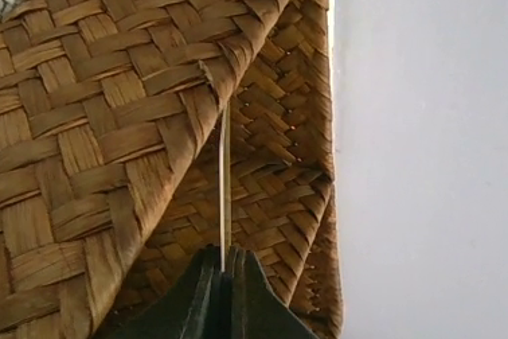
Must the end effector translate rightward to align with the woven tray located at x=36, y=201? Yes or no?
no
